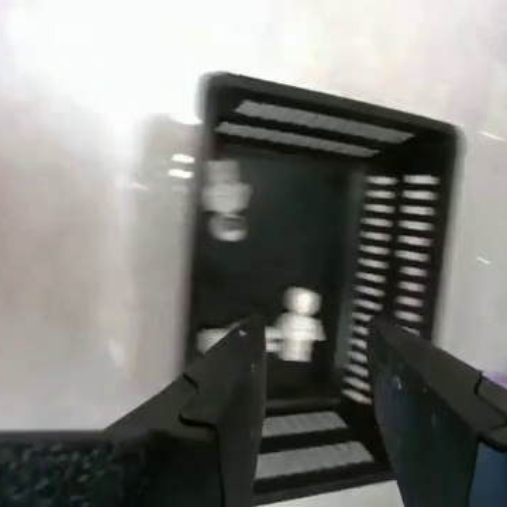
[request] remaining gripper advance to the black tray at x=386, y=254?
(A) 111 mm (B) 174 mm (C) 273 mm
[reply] A
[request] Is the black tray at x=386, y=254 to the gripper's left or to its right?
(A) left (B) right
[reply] B
